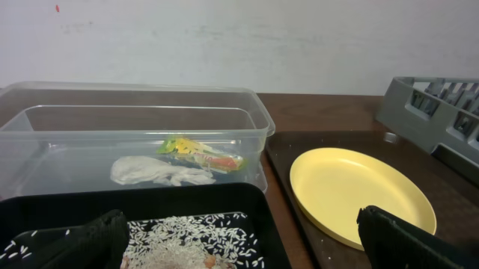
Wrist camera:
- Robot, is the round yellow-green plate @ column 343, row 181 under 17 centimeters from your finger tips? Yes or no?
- No
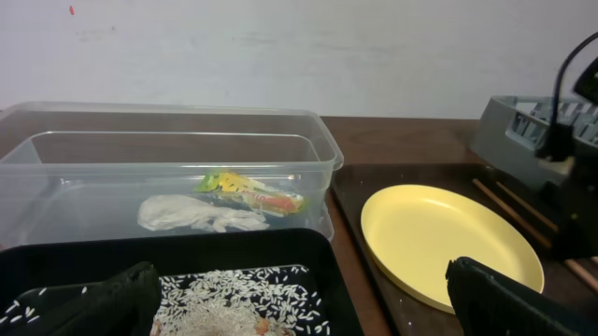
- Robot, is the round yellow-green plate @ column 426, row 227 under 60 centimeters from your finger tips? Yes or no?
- Yes
